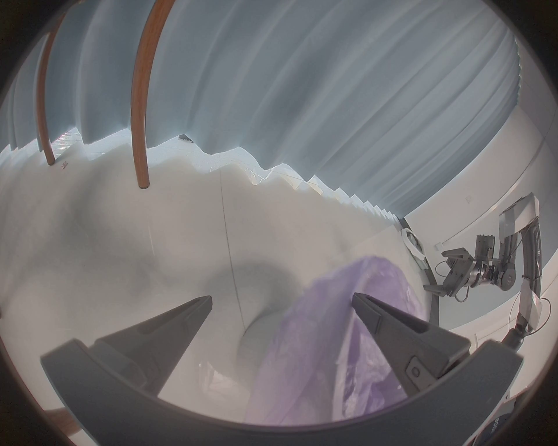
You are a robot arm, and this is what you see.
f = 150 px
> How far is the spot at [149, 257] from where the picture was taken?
21.1cm.
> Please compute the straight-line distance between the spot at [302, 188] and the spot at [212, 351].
60.5cm.
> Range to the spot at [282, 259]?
37.6cm.
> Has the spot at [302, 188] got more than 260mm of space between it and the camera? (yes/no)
Yes.
